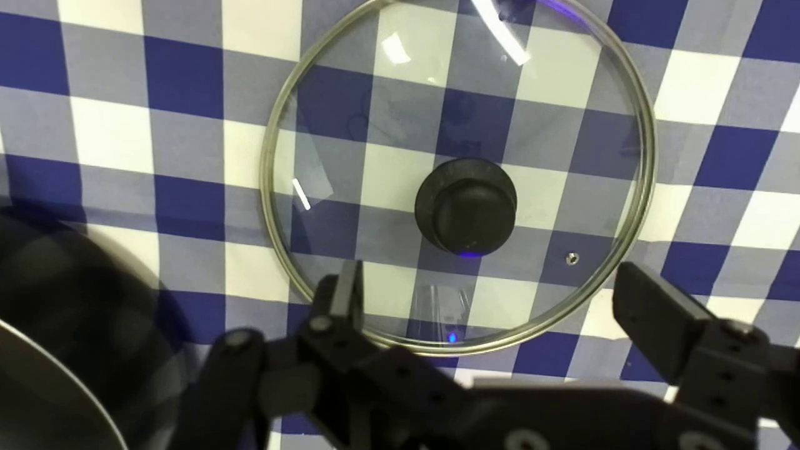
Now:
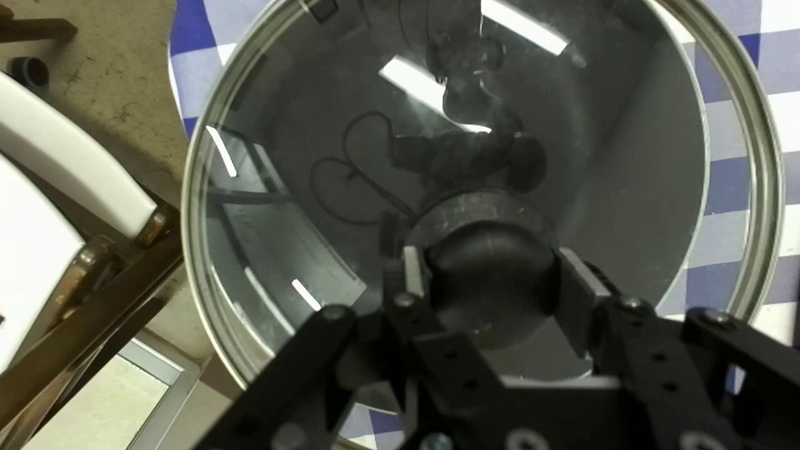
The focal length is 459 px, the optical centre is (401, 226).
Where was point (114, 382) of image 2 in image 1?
out of view
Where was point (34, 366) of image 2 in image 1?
out of view
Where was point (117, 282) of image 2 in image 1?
out of view
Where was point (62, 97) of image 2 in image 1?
out of view
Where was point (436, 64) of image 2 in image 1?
out of view
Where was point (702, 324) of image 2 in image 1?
on the gripper
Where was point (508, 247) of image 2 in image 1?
moved
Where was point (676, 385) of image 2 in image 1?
on the gripper
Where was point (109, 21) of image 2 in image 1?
out of view
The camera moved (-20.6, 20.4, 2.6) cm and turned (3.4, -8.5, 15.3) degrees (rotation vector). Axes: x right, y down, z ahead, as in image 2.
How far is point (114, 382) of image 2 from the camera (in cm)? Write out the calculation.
Match in image 1: out of view, so can't triangulate
Depth by eye ≈ 126.4 cm
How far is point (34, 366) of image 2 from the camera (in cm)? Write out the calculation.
Match in image 1: out of view, so can't triangulate
Depth by eye ≈ 47.3 cm
